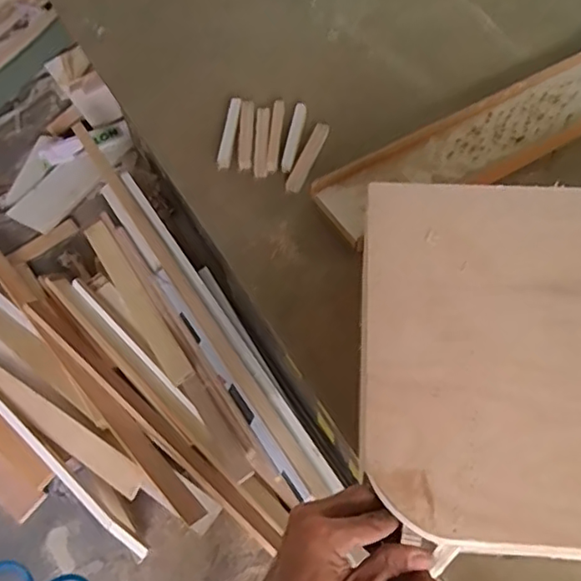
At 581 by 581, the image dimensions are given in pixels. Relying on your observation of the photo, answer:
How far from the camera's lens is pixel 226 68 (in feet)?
2.951

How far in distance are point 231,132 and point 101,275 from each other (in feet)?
2.872

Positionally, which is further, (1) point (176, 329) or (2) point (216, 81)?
(1) point (176, 329)

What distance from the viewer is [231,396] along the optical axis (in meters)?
1.362

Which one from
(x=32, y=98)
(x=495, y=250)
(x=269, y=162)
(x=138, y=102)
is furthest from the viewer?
(x=32, y=98)

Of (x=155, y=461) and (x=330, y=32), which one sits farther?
(x=155, y=461)

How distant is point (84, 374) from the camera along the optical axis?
147.2 centimetres

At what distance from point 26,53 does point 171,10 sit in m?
1.266

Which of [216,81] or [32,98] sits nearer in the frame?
[216,81]

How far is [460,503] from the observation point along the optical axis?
0.423 m

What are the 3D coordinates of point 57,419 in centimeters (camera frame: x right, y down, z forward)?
(-55.2, 30.5, 143.6)

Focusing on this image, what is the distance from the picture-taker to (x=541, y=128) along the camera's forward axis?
808 millimetres

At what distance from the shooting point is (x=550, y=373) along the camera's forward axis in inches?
18.80

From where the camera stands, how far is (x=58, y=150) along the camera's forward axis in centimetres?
182.4

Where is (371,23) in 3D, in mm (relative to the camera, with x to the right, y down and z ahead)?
(135, -441, 973)

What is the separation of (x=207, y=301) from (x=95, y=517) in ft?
1.760

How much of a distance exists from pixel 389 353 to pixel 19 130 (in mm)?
1904

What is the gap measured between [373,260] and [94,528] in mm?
1102

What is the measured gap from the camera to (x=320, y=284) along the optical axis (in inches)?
27.98

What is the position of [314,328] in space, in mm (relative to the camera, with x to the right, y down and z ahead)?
(27, 43, 677)

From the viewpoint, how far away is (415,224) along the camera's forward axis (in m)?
0.552

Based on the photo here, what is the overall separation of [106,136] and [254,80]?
109.3 cm

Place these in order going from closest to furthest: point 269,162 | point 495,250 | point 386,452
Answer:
point 386,452
point 495,250
point 269,162
